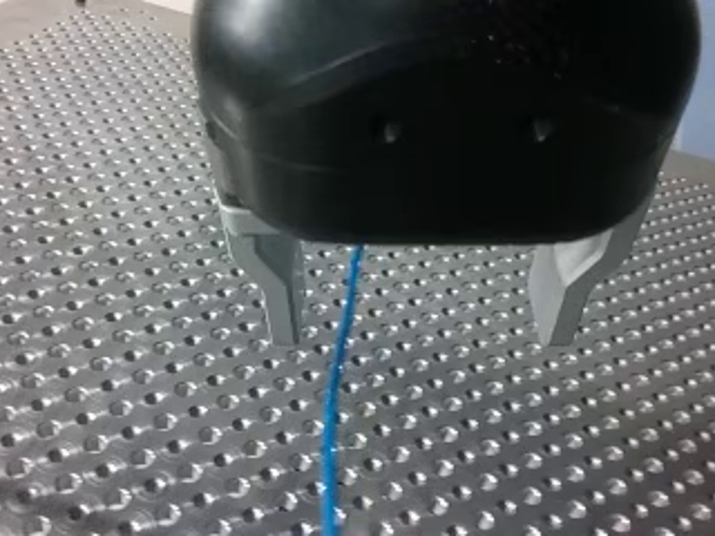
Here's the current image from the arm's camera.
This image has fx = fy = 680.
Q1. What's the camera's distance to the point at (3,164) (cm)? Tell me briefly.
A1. The depth is 42 cm.

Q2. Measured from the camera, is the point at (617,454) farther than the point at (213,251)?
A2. nope

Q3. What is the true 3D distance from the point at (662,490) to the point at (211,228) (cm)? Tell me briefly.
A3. Looks like 28 cm.

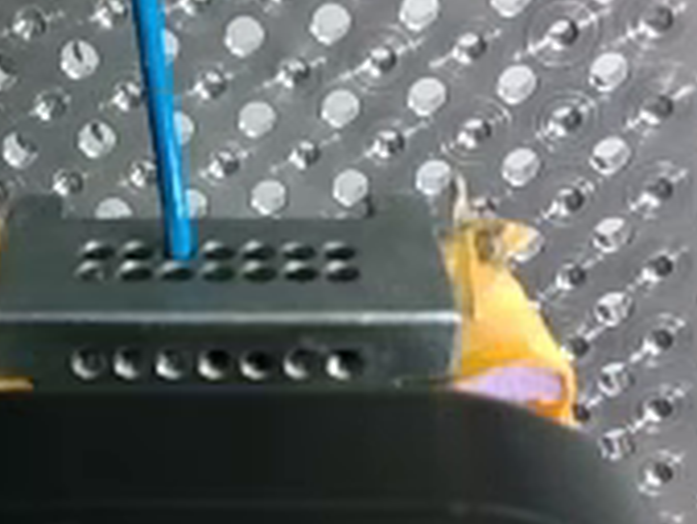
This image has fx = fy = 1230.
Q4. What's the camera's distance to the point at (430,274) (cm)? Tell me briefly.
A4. The depth is 12 cm.

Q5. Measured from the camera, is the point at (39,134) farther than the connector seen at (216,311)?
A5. yep

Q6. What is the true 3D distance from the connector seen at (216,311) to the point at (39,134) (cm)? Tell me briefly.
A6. Looks like 20 cm.

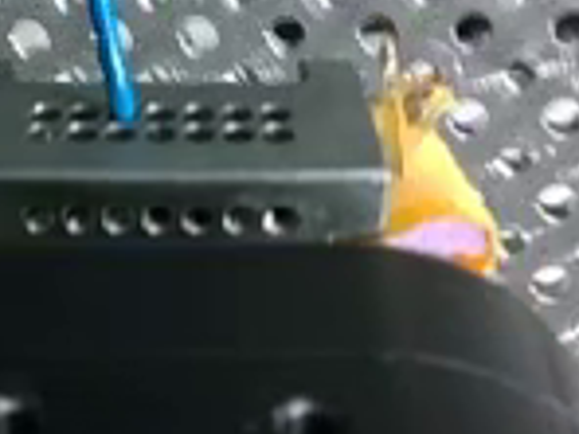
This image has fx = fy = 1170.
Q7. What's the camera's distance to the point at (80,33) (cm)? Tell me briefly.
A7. The depth is 27 cm.

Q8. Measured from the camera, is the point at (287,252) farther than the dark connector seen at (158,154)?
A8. nope

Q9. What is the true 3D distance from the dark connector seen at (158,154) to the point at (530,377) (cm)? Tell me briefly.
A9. Looks like 4 cm.

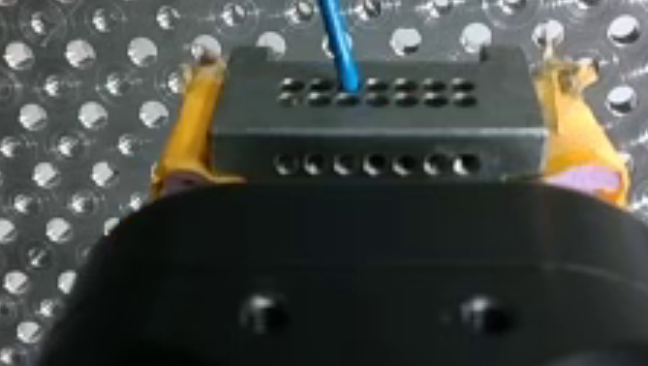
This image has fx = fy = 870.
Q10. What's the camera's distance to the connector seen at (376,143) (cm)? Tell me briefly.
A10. The depth is 11 cm.

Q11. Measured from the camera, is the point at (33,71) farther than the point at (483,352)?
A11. yep

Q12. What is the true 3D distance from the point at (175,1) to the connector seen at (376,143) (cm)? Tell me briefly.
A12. Looks like 16 cm.

